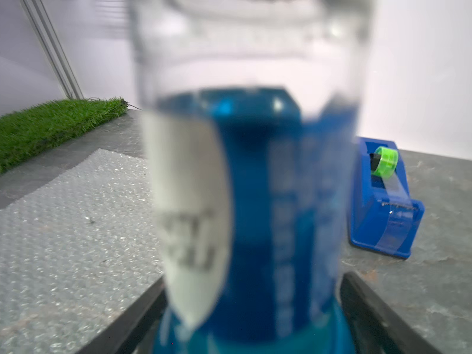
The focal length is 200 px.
How far must you still advance to be level with the bubble wrap located at (65, 255)? (in inches) No need to be exact.
Still 4 inches.

What's the left-right separation from the fingertips to the bubble wrap located at (65, 255)? (in inches) No need to be exact.
Something like 8 inches left.

